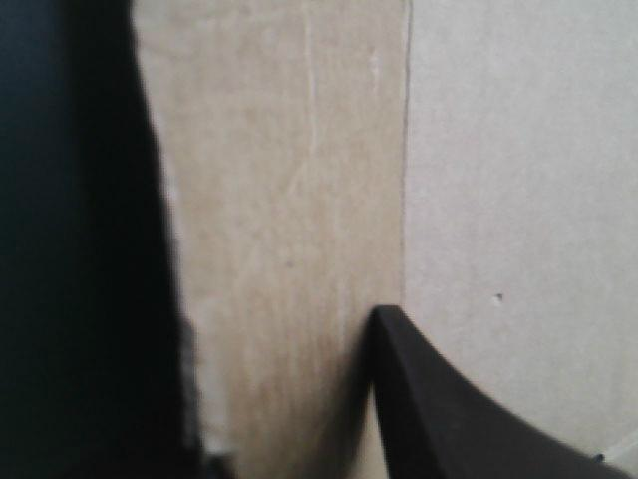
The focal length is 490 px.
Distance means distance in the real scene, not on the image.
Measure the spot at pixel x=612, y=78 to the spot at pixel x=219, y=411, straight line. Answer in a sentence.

From the spot at pixel x=612, y=78 to the spot at pixel x=219, y=411 it is 6.9in.

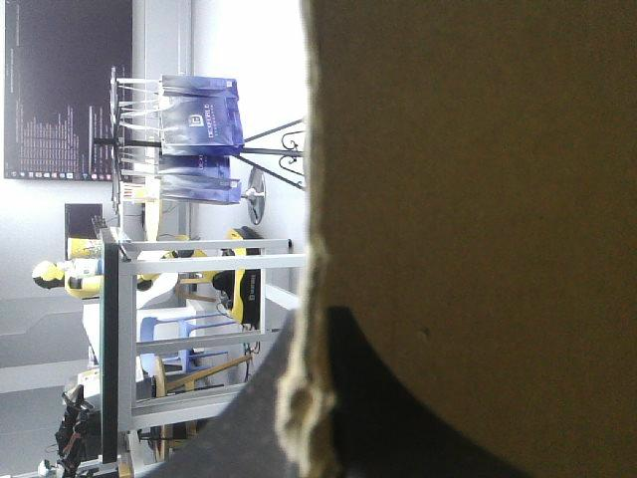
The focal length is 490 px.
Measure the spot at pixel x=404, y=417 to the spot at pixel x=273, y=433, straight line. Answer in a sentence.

From the spot at pixel x=404, y=417 to the spot at pixel x=273, y=433 it is 0.7in.

